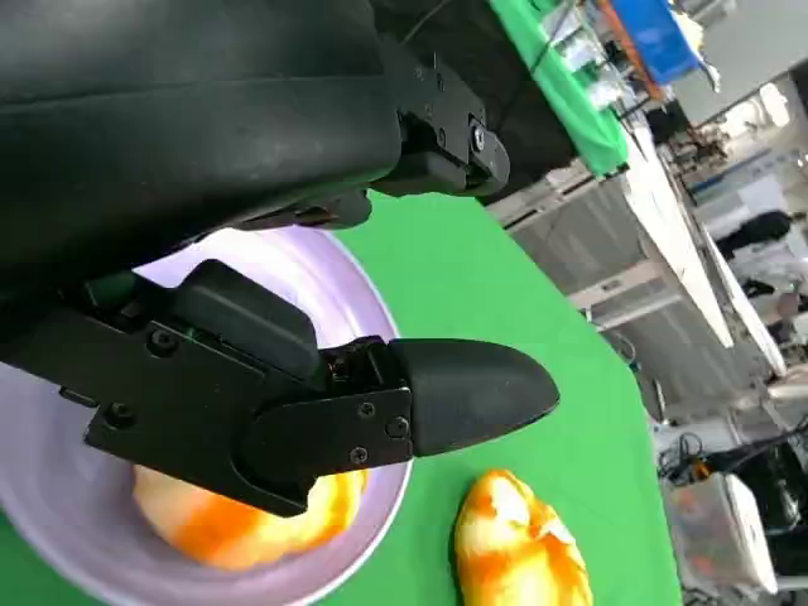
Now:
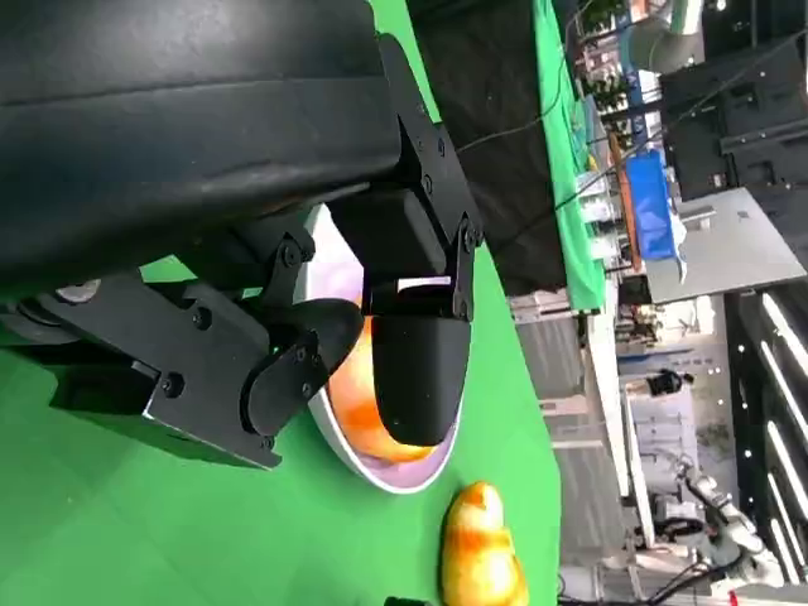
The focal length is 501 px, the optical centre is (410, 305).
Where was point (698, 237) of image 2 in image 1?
[725, 25]
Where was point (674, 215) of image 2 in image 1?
[681, 14]
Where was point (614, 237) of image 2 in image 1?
[614, 76]
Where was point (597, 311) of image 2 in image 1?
[625, 166]
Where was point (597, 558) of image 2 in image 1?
[728, 403]
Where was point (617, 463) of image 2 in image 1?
[708, 315]
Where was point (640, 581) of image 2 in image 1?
[780, 413]
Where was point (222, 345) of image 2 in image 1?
on the gripper
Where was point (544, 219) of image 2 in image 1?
[523, 91]
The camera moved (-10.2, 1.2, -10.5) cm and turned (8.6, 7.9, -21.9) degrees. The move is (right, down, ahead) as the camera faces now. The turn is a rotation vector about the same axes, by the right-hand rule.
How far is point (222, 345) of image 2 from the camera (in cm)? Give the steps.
Same point in image 1: it moves with the camera, so can't triangulate
Estimated depth ~ 9.1 cm
